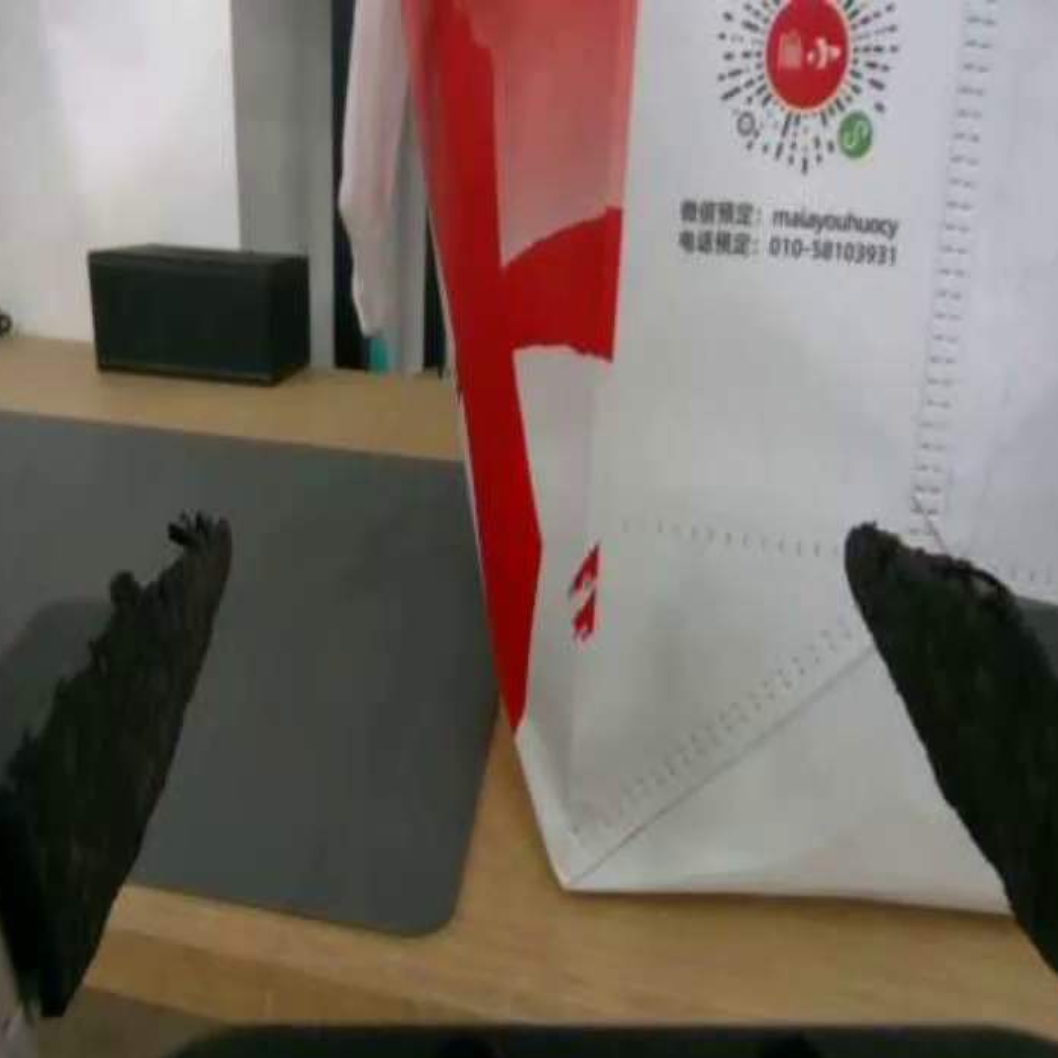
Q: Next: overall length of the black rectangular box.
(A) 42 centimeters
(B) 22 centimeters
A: (B) 22 centimeters
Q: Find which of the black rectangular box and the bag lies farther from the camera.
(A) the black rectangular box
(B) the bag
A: (A) the black rectangular box
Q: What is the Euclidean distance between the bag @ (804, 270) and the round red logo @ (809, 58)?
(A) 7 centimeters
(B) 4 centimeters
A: (B) 4 centimeters
